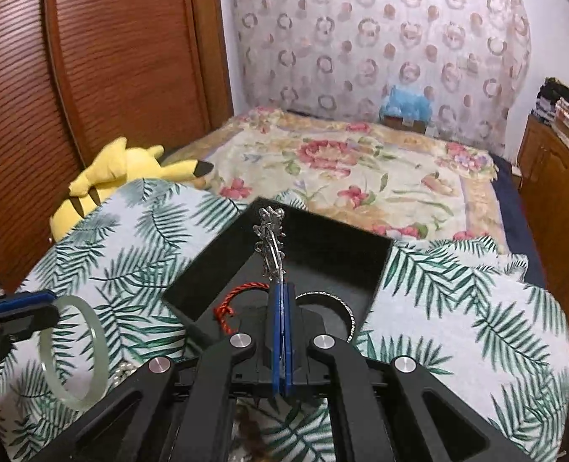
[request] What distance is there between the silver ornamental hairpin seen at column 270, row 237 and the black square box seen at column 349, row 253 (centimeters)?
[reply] 8.8
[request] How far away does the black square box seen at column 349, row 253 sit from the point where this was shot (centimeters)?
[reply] 20.9
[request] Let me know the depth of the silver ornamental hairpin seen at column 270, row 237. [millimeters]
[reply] 149
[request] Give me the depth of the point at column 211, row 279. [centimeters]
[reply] 21.0
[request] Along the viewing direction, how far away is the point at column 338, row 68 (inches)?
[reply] 64.2
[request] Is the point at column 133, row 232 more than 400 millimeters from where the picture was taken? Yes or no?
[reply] No
